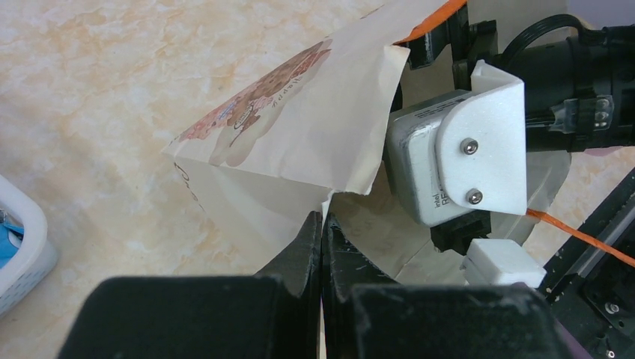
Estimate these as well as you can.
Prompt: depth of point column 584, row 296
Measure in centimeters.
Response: That's 39.9 cm.

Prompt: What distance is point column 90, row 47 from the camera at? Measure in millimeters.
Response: Around 421 mm.

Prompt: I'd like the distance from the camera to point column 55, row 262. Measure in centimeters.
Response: Looks like 32.0 cm.

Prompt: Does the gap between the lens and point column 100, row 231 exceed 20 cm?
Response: yes

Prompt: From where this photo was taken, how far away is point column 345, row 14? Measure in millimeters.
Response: Close to 515 mm.

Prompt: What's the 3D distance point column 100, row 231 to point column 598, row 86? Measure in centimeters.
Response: approx 42.6 cm

